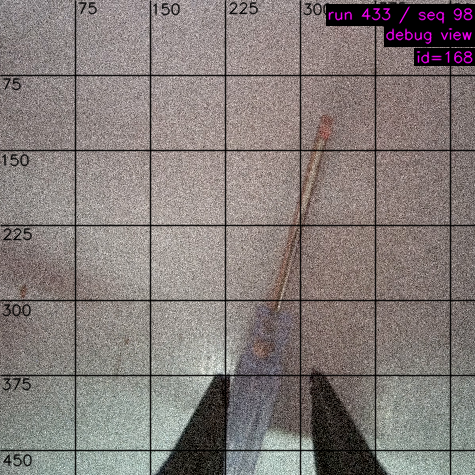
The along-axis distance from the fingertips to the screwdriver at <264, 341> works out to 1.6 cm.
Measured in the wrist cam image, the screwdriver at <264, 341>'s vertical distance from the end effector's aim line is 0.4 cm up.
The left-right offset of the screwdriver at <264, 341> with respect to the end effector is 0.1 cm right.
